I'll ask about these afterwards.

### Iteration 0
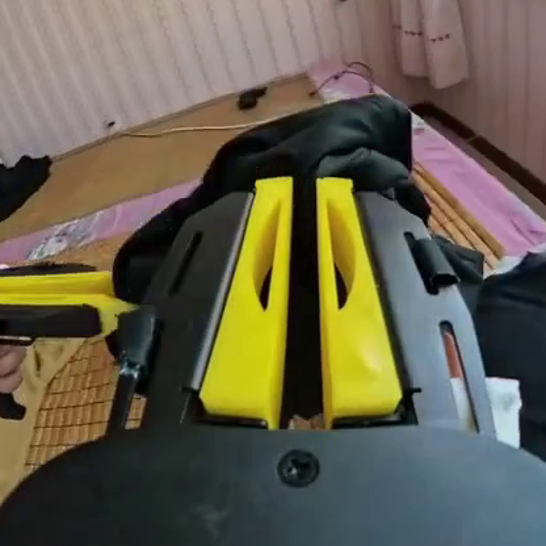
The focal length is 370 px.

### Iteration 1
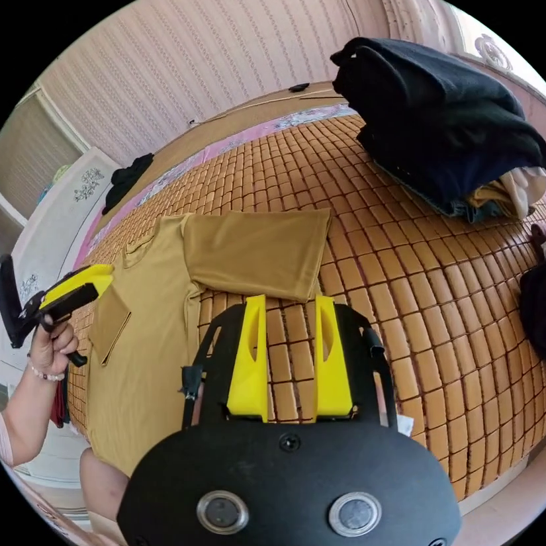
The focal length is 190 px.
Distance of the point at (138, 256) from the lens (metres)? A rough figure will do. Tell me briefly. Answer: About 0.4 m from the camera.
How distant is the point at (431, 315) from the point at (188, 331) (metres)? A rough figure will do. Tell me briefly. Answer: Roughly 0.3 m in a straight line.
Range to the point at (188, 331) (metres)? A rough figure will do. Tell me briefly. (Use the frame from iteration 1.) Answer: The depth is 0.2 m.
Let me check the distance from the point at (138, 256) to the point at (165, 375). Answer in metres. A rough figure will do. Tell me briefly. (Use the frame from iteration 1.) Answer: Just about 0.3 m.
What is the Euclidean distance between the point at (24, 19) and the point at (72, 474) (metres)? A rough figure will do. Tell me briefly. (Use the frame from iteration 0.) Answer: It comes to 2.1 m.
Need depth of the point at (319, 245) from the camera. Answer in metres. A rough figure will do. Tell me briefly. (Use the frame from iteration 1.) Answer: Maybe 0.2 m.
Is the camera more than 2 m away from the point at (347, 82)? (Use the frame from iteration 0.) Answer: No.
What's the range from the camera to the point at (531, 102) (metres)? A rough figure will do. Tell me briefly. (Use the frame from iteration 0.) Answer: Estimated at 1.1 m.
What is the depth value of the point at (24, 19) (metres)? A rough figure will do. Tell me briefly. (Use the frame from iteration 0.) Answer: It's 1.3 m away.
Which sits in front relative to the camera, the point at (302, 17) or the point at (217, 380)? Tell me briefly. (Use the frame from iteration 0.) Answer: It looks like the point at (217, 380) is nearer.
